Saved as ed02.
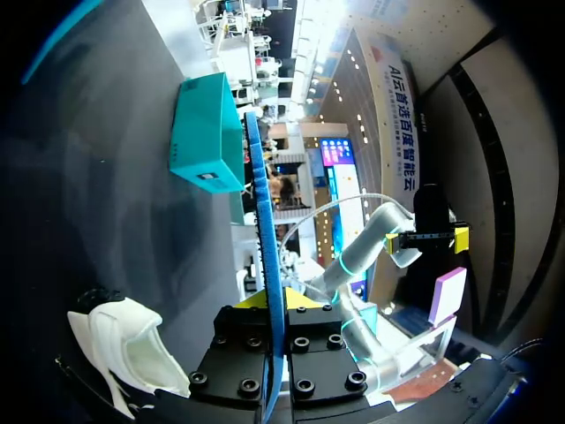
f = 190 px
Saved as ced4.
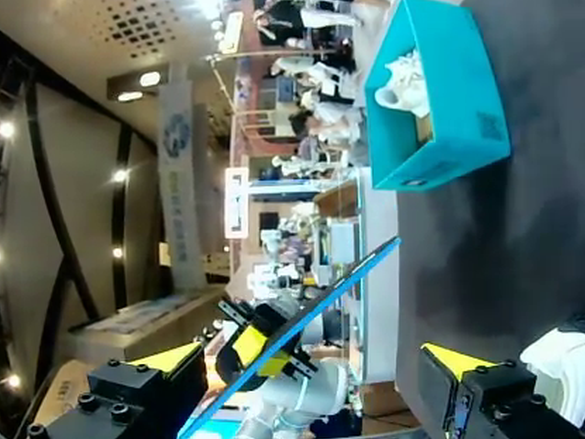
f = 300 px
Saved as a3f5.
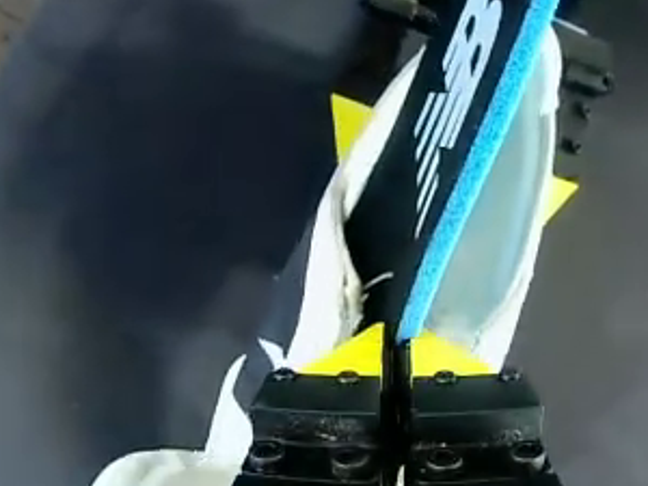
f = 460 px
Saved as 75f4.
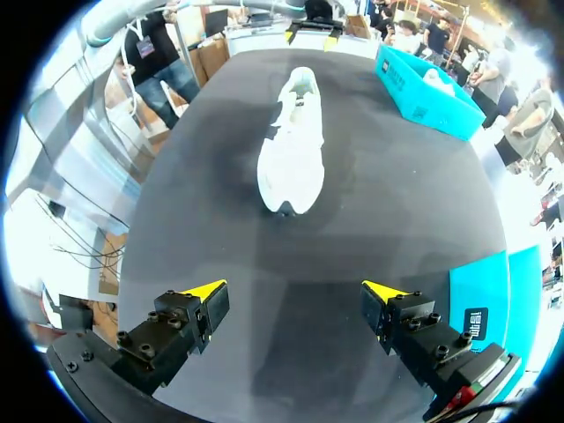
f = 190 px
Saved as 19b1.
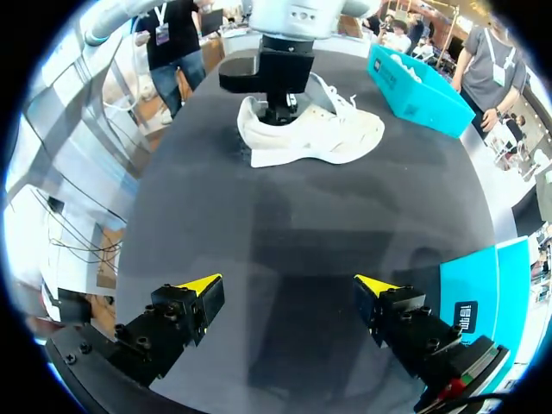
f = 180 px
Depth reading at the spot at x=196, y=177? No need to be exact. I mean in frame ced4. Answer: 6.6 m
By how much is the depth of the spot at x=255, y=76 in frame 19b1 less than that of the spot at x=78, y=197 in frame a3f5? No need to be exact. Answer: 0.1 m
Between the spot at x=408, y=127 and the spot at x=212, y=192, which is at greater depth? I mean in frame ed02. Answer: the spot at x=408, y=127
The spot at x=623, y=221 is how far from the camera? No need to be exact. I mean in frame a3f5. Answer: 0.2 m
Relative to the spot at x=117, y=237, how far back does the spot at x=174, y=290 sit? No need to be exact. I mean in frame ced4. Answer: 1.1 m
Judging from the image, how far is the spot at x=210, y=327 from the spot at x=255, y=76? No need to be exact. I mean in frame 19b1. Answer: 0.3 m
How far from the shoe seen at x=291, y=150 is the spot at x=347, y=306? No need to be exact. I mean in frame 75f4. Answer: 0.2 m
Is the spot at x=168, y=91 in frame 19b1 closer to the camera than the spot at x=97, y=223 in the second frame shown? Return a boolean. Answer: true
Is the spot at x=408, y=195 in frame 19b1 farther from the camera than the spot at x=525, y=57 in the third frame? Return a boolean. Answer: true
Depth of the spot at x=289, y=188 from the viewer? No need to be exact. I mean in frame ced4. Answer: 2.9 m
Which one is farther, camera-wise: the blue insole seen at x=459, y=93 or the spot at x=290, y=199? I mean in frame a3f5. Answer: the spot at x=290, y=199
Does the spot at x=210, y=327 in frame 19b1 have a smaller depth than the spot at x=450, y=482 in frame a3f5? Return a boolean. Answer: false
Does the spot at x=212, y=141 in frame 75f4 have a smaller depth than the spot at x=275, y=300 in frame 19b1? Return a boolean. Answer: false
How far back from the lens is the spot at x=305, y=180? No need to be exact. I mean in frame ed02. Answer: 7.1 m
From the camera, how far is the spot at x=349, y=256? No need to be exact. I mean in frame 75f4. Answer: 0.3 m
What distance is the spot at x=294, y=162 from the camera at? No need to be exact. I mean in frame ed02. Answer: 6.9 m
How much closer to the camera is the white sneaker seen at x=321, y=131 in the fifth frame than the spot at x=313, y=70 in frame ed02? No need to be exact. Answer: 4.8 m
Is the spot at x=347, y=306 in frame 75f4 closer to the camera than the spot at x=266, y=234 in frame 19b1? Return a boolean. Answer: true
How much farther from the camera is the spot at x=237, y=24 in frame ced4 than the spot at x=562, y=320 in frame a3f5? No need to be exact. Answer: 5.0 m
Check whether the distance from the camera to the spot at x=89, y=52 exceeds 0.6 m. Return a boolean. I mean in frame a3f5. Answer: false
